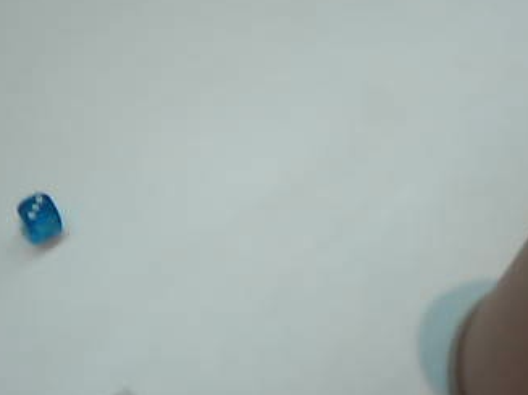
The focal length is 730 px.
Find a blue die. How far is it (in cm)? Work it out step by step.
Pixel: (42, 221)
Endpoints: (30, 197), (48, 239)
Size in pixels = √((48 - 30)² + (239 - 197)²) = 46 px
Real size ≈ 1.5 cm
Depth = focal length · real size / size in pixels = 730 · 1.5 / 46 = 23.8 cm
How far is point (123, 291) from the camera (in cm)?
23.7
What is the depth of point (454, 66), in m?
0.30
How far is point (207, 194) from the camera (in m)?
0.26
